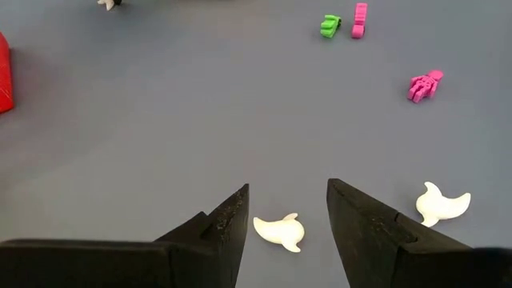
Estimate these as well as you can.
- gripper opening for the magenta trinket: 1.9 cm.
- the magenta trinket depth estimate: 20.4 cm.
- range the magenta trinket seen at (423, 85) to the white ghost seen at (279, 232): 16.4 cm.
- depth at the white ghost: 14.9 cm.
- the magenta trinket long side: 2.8 cm.
